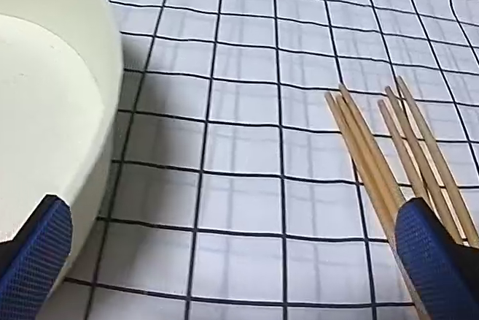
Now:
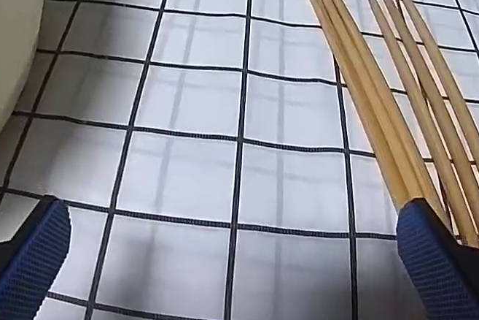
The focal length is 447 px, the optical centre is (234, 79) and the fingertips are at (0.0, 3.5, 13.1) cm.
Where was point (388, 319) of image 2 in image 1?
out of view
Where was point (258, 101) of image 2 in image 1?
[295, 203]
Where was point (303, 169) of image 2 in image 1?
[334, 257]
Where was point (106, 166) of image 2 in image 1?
[179, 262]
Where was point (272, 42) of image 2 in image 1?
[301, 149]
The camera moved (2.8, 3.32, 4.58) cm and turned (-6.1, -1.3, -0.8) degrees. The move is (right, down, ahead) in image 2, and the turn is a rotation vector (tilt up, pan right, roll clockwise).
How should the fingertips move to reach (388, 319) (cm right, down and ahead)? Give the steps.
In image 1: out of view, so can't triangulate
Depth ≈ 14.1 cm
Right of the camera ≈ 5.7 cm
Down from the camera ≈ 8.9 cm
Offset = (right, down, depth) - fingertips = (5.7, 8.9, 14.1) - (0.0, 3.5, 13.1) = (5.7, 5.4, 1.0) cm
Between the fingers? no
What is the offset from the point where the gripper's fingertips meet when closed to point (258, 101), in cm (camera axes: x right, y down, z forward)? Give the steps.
In image 1: (295, 203)
Lens distortion: too large to triangulate
Depth ≈ 20.2 cm
Right of the camera = (x - centre x) × depth / focal length = (258 - 234) × 20.2 / 447 = 1.1 cm
Down from the camera = (y - centre y) × depth / focal length = (101 - 79) × 20.2 / 447 = 1.0 cm
Offset = (right, down, depth) - fingertips = (1.1, 1.0, 20.2) - (0.0, 3.5, 13.1) = (1.1, -2.5, 7.1) cm
Between the fingers? no
